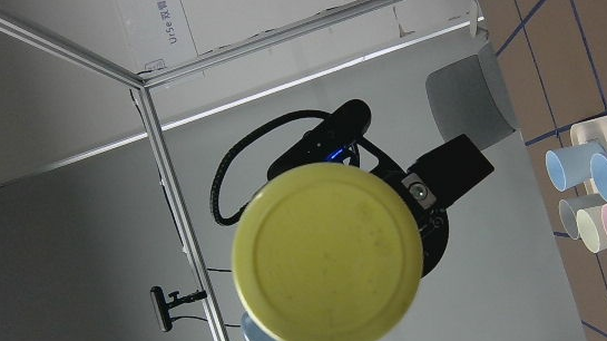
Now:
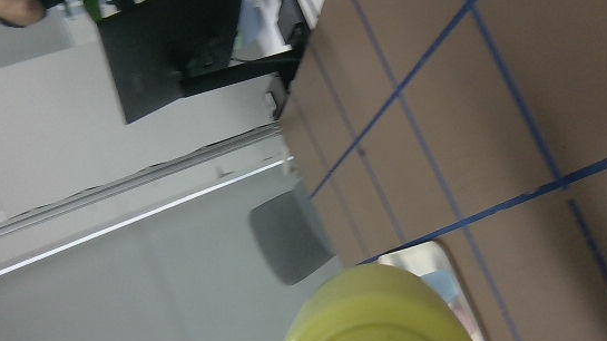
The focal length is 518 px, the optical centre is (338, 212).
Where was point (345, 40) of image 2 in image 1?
out of view
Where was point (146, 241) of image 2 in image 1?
[323, 98]
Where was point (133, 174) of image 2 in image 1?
[309, 18]
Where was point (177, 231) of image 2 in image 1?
[353, 91]
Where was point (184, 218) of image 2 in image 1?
[361, 79]
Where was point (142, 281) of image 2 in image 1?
hidden
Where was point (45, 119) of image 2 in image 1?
out of view
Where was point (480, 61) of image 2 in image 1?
out of view
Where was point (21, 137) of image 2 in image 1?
out of view
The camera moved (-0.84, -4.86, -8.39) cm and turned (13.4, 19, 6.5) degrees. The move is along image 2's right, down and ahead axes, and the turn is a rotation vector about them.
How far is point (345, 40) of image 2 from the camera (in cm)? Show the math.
In image 1: out of view, so can't triangulate
Estimated depth ≈ 93.9 cm
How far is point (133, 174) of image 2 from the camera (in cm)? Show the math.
In image 1: (309, 18)
Lens distortion: small
Corrected for the turn = (309, 18) rotated by (-13.4, -19, -6.5) degrees = (117, 152)
Disparity in y = 152 − 174 = -22 px
Pixels from centre = 152 − 212 = -60 px
Depth = (focal length × move down − pixels from centre × move ahead) ÷ disparity = (518 × (-4.86) − (-60) × (-8.39)) ÷ (-22) = (-2517.48 − 503.4) ÷ (-22) = -3020.88 ÷ (-22) = 137.3 cm
